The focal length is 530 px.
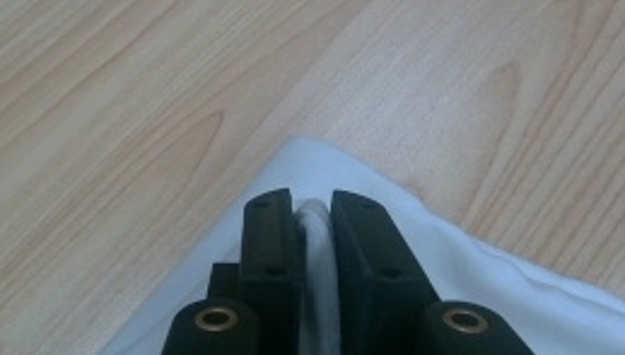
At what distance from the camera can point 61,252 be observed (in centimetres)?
15.5

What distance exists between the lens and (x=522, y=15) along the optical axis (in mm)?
176

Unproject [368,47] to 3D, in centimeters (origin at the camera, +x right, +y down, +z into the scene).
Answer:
(1.8, -4.3, 17.7)

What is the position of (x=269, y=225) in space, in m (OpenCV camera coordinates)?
(-0.008, 0.009, 0.094)

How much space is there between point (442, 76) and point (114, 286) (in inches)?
4.69

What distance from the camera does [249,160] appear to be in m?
0.163

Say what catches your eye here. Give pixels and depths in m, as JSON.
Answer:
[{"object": "cloth", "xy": [580, 336], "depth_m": 0.110}]

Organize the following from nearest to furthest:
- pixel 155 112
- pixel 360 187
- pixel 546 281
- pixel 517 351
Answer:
pixel 517 351, pixel 546 281, pixel 360 187, pixel 155 112

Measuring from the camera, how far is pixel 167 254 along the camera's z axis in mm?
152

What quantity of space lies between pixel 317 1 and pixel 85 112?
9.0 cm

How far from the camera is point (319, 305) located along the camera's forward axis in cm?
9.3

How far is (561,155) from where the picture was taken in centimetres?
15.4

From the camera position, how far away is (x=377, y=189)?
0.500ft

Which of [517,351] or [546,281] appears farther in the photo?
[546,281]

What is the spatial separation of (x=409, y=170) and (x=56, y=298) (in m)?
0.111

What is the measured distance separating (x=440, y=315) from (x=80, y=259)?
0.120m

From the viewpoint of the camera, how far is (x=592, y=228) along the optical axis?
14.5 centimetres

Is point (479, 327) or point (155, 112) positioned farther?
point (155, 112)
